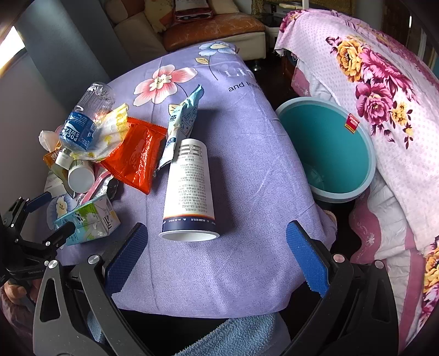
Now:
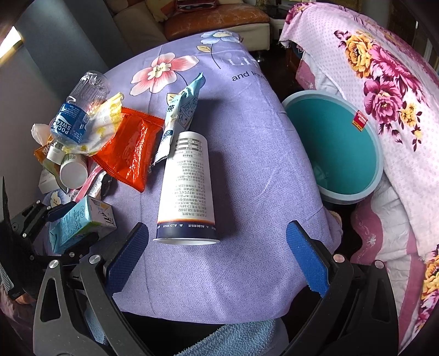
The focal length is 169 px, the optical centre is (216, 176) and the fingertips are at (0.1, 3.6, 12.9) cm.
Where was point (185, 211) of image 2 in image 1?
[187, 207]
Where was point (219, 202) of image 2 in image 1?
[218, 202]
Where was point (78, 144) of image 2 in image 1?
[86, 151]
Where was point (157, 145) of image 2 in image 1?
[162, 151]
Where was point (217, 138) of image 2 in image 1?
[215, 144]
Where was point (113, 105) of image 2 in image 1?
[119, 114]
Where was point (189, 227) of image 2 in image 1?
[192, 221]
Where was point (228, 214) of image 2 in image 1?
[226, 212]
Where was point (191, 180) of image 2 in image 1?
[193, 181]
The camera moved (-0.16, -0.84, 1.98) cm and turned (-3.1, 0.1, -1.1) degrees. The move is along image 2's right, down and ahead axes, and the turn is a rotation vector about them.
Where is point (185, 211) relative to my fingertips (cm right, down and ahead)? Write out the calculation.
In image 1: (187, 207)
Lens distortion: small
Without the rotation = (187, 207) rotated by (3.1, -0.1, 1.1) degrees = (186, 197)
Shift in y = 197 - 211 = -14 px
Pixels from centre = 197 - 176 = 21 px
Depth = (focal length * move down - pixels from centre * move ahead) / shift = (169 * (-0.84) - 21 * 1.98) / (-14) = (-141.96 - 41.58) / (-14) = -183.54 / (-14) = 13.1 cm
Right of the camera = (x - centre x) * depth / focal length = (185 - 216) * 13.1 / 169 = -2.4 cm
Down from the camera = (y - centre y) * depth / focal length = (211 - 176) * 13.1 / 169 = 2.7 cm
From the fingertips = (right, down, depth) - fingertips = (-2.4, 2.7, 13.1) - (0.1, 3.6, 12.9) = (-2.5, -0.9, 0.2) cm
Between the fingers? maybe
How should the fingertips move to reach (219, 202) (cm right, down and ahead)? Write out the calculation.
In image 1: (218, 202)
Lens distortion: small
Without the rotation = (218, 202) rotated by (3.1, -0.1, 1.1) degrees = (217, 193)
Shift in y = 193 - 202 = -9 px, too small to triangulate
Depth: about 17.8 cm
Right of the camera = (x - centre x) * depth / focal length = (219 - 216) * 17.8 / 169 = 0.3 cm
Down from the camera = (y - centre y) * depth / focal length = (202 - 176) * 17.8 / 169 = 2.7 cm
From the fingertips = (right, down, depth) - fingertips = (0.3, 2.7, 17.8) - (0.1, 3.6, 12.9) = (0.2, -0.9, 4.9) cm
Between the fingers? no
